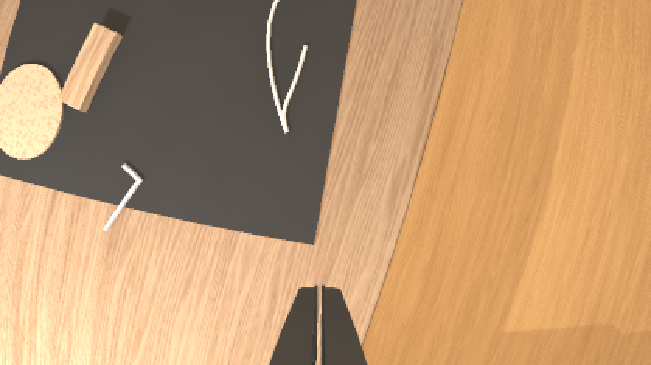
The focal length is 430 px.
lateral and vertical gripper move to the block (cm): left: 22.8 and up: 1.0
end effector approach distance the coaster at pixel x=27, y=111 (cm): 27.0
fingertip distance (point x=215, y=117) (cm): 29.7
